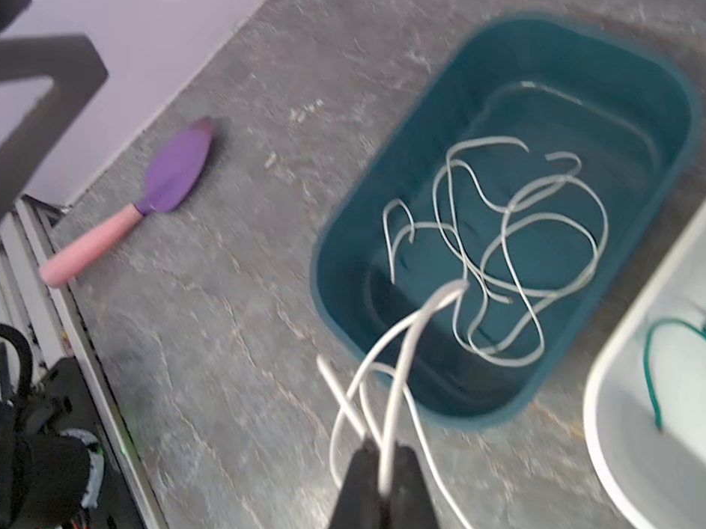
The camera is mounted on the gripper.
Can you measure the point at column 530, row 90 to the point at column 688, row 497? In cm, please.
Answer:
about 26.2 centimeters
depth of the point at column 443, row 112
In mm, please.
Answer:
about 360 millimeters
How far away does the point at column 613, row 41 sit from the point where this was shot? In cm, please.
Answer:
about 29.2 centimeters
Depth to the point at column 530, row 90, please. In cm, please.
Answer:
about 37.1 centimeters
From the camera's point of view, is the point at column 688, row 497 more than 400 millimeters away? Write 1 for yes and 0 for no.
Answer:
0
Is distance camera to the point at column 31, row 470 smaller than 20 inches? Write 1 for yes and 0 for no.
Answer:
1
